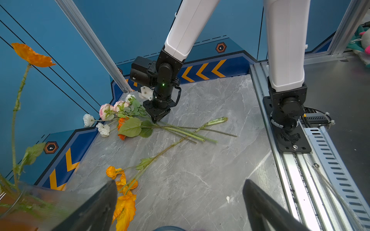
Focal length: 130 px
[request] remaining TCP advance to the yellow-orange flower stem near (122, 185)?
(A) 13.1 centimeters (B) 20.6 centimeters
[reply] (B)
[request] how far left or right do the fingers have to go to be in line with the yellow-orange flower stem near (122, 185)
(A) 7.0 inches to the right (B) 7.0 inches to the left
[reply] (B)
